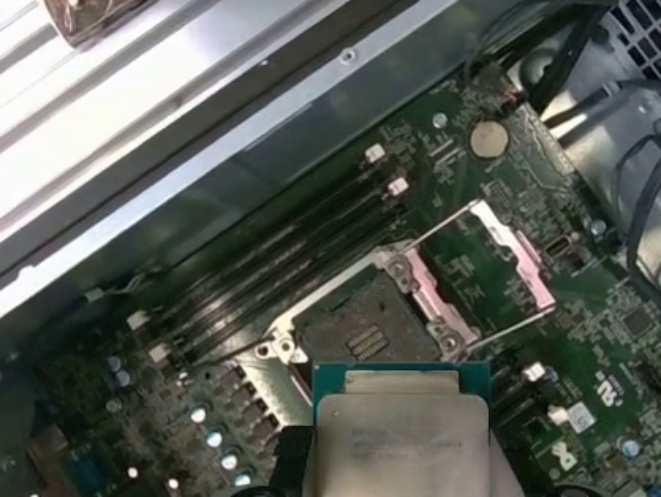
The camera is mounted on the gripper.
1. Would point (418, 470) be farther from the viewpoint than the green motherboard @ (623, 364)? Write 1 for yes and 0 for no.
0
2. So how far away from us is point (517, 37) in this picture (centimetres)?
34.0 centimetres
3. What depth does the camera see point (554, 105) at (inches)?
13.4 inches
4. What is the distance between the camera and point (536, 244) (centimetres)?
32.5 centimetres
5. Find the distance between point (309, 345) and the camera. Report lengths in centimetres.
33.0 centimetres
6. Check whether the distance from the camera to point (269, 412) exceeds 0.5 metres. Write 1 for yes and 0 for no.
0
